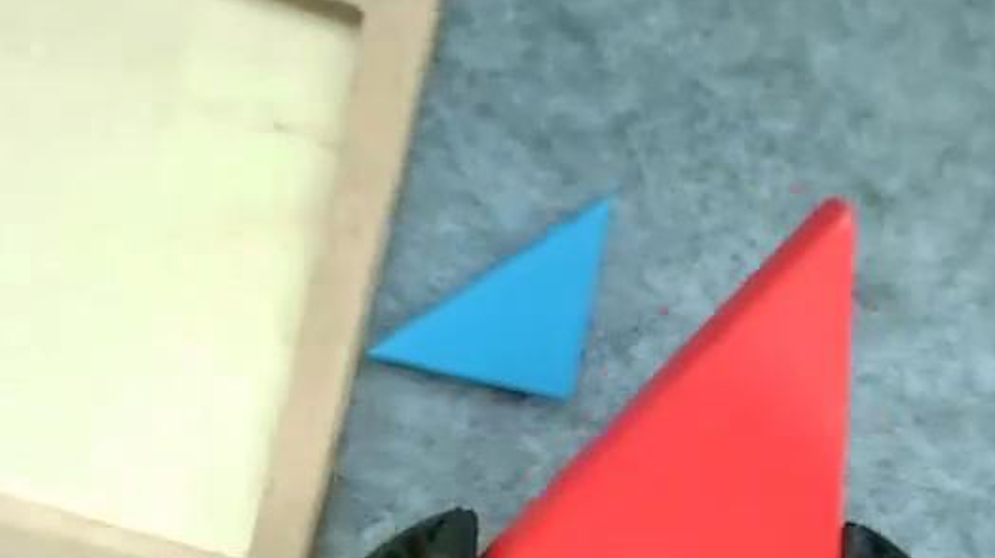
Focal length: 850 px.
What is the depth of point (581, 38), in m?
0.135
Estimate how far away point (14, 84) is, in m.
0.135
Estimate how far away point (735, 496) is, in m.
0.112
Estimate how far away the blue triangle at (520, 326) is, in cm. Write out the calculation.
True span ~ 2.5 cm
Edges: (485, 272), (566, 396)
Apparent span = sqrt((566 - 485)**2 + (396 - 272)**2) = 148 px
Depth = focal length * true span / apparent span = 850 * 2.5 / 148 = 14.4 cm
